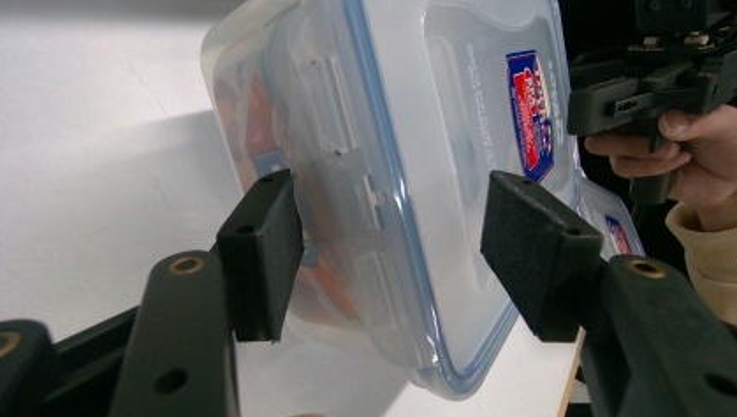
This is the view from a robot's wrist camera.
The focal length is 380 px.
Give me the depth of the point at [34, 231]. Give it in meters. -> 0.10
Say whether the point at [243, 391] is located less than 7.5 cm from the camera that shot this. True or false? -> false
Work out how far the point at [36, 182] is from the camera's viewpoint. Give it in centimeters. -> 10
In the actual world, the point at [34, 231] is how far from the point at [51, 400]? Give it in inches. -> 3
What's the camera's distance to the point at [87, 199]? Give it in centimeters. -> 11
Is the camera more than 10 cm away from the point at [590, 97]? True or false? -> true
